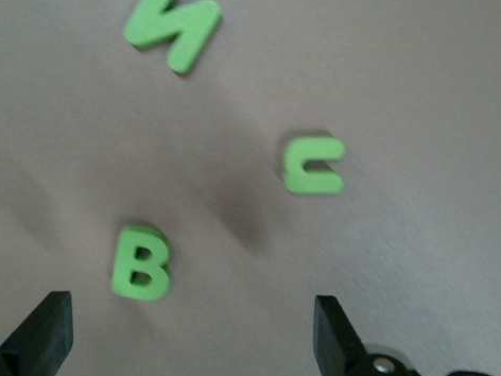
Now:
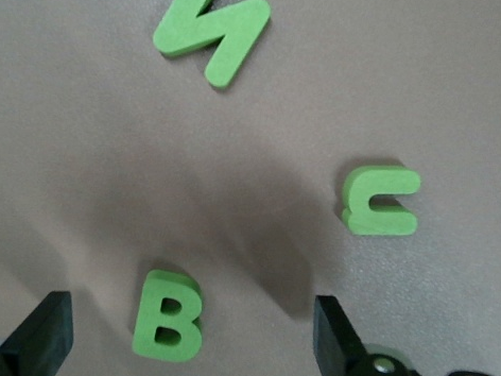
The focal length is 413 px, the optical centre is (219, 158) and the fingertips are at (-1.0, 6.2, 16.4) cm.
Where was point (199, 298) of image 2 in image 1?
[166, 248]
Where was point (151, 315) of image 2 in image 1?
[126, 261]
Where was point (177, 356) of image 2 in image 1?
[149, 295]
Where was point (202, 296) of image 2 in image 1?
[168, 245]
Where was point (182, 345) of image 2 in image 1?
[152, 286]
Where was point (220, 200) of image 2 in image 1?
[182, 165]
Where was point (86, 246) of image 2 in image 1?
[72, 203]
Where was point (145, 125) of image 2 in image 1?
[120, 104]
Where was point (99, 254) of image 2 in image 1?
[83, 210]
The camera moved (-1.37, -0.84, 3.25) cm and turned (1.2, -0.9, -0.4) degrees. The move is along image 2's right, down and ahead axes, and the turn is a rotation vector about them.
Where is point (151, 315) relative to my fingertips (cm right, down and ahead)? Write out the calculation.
In image 1: (126, 261)
Lens distortion: small
Without the rotation = (126, 261) rotated by (-1.2, 0.9, 0.4) degrees = (132, 269)
Disparity in y = 269 - 315 = -46 px
Pixels from centre = 269 - 158 = 111 px
Depth = (focal length · move down - pixels from centre · move ahead) / disparity = (413 · (-0.84) - 111 · 3.25) / (-46) = (-346.92 - 360.75) / (-46) = -707.67 / (-46) = 15.4 cm
Right of the camera = (x - centre x) · depth / focal length = (151 - 219) · 15.4 / 413 = -2.5 cm
Down from the camera = (y - centre y) · depth / focal length = (315 - 158) · 15.4 / 413 = 5.9 cm
From the fingertips = (right, down, depth) - fingertips = (-2.5, 5.9, 15.4) - (-1.0, 6.2, 16.4) = (-1.5, -0.3, -1.0) cm
Between the fingers? yes
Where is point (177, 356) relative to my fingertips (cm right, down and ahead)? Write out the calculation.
In image 1: (149, 295)
Lens distortion: small
Without the rotation = (149, 295) rotated by (-1.2, 0.9, 0.4) degrees = (154, 304)
Disparity in y = 304 - 356 = -52 px
Pixels from centre = 304 - 158 = 146 px
Depth = (focal length · move down - pixels from centre · move ahead) / disparity = (413 · (-0.84) - 146 · 3.25) / (-52) = (-346.92 - 474.5) / (-52) = -821.42 / (-52) = 15.8 cm
Right of the camera = (x - centre x) · depth / focal length = (177 - 219) · 15.8 / 413 = -1.6 cm
Down from the camera = (y - centre y) · depth / focal length = (356 - 158) · 15.8 / 413 = 7.6 cm
From the fingertips = (right, down, depth) - fingertips = (-1.6, 7.6, 15.8) - (-1.0, 6.2, 16.4) = (-0.6, 1.4, -0.6) cm
Between the fingers? maybe
